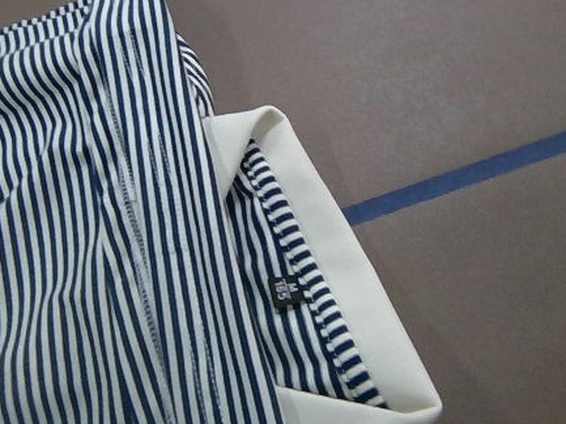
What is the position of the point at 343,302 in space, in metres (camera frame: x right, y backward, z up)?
(0.025, -0.251, -0.038)

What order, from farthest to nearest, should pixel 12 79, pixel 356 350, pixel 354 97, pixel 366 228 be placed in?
1. pixel 12 79
2. pixel 354 97
3. pixel 366 228
4. pixel 356 350

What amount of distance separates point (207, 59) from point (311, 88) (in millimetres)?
65

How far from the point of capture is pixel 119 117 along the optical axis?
0.299m

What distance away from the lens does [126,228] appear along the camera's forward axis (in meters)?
0.279

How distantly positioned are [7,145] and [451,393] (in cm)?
25.1

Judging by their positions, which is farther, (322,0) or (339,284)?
(322,0)

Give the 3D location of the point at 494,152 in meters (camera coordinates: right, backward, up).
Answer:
(0.097, -0.277, 0.027)

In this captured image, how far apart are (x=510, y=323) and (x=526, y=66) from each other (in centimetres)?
12.8

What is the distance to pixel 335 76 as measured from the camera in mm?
313

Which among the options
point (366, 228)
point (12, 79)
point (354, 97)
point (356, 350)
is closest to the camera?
point (356, 350)

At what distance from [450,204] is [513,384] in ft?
0.260

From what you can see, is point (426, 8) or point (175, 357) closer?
point (175, 357)

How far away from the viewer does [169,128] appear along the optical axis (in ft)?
0.952

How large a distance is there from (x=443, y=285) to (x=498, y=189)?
52 mm

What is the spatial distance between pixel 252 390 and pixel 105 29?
203mm

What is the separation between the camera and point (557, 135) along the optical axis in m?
0.274

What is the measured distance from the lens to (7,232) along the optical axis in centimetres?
29.4

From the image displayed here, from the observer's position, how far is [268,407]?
0.764 feet

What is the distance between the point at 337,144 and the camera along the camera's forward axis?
0.296 m

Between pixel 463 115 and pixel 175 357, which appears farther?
pixel 463 115

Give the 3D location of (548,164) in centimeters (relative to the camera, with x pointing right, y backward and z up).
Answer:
(11.8, -26.9, 2.1)

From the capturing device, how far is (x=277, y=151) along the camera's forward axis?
286mm
